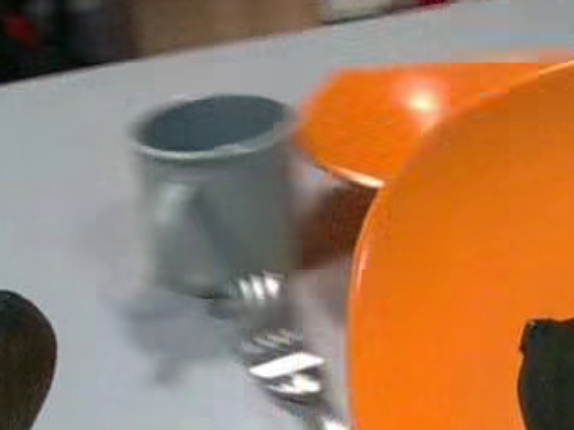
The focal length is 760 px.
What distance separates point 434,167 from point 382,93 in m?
0.25

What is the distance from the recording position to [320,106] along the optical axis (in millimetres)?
427

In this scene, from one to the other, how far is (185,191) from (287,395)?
97 millimetres

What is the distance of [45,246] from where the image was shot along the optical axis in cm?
42.2

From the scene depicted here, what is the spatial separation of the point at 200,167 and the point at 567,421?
0.805ft

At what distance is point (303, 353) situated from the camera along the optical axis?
0.31m

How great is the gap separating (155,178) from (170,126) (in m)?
0.06

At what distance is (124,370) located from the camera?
1.069 feet

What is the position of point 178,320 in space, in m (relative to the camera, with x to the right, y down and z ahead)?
(-0.051, 0.050, 0.352)

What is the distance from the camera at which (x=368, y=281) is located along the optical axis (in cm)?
19.8

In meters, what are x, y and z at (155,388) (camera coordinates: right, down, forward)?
(-0.055, 0.074, 0.313)

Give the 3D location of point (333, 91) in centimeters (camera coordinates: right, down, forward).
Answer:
(2.6, -7.0, 44.2)

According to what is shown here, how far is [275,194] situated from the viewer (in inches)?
13.76

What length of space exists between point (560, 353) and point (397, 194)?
4.52 inches

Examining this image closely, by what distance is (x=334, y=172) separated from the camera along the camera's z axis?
346 millimetres

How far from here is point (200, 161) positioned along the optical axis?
0.32 metres

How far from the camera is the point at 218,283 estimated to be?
1.158 feet

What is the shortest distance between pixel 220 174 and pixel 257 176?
1.8 cm
